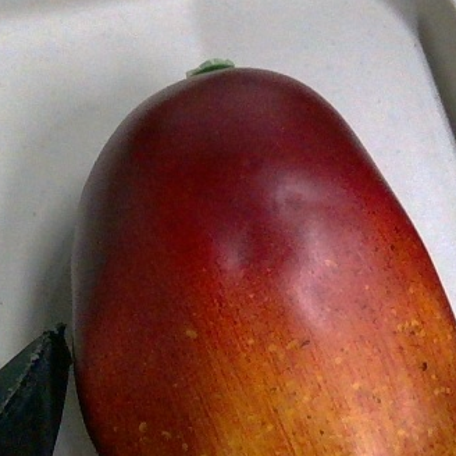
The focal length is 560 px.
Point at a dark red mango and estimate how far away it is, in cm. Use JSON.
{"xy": [275, 378], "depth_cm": 7.1}
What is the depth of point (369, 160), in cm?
9.4
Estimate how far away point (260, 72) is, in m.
0.097
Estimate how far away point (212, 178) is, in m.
0.081
